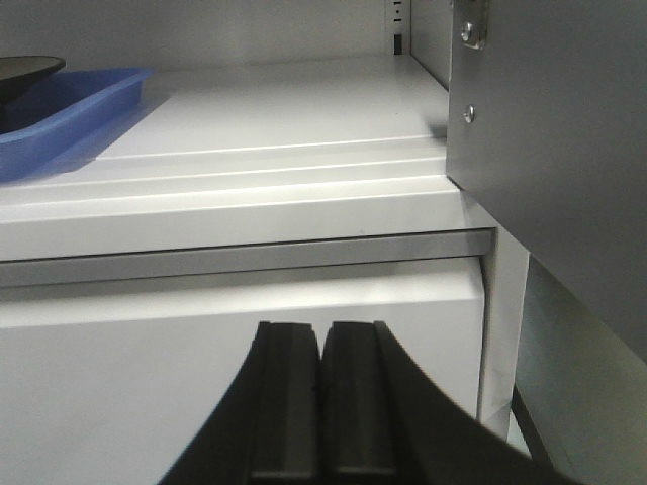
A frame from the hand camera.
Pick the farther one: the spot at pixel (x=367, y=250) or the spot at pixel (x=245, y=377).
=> the spot at pixel (x=367, y=250)
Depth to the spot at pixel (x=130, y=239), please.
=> 26.8cm
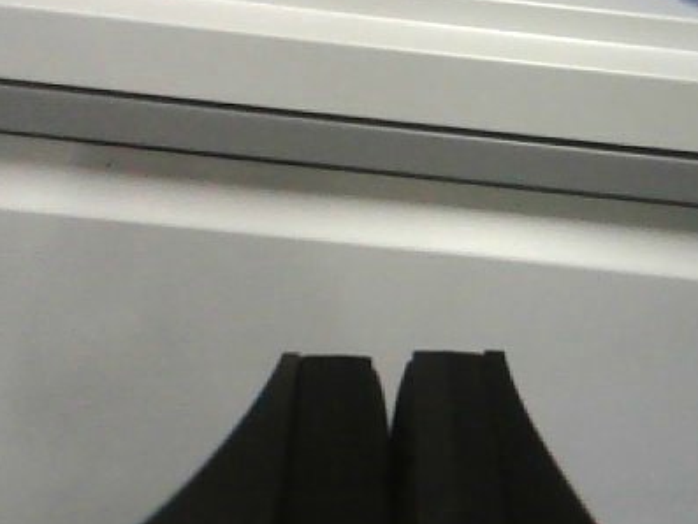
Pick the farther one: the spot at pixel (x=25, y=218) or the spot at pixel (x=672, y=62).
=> the spot at pixel (x=25, y=218)
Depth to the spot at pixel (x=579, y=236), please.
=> 28.9cm
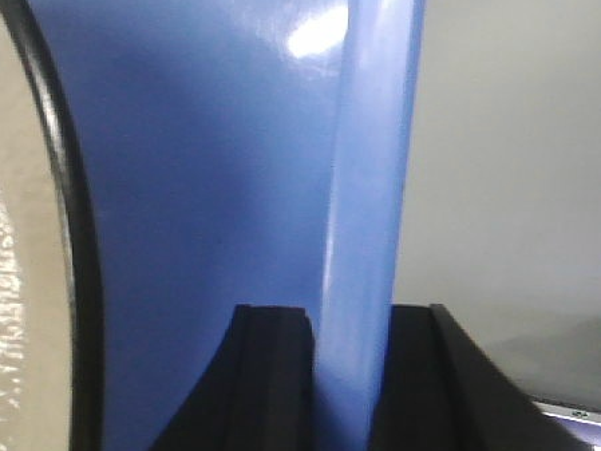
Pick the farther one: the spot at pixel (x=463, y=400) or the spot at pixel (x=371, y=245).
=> the spot at pixel (x=371, y=245)
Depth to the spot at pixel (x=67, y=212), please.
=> 10.2cm
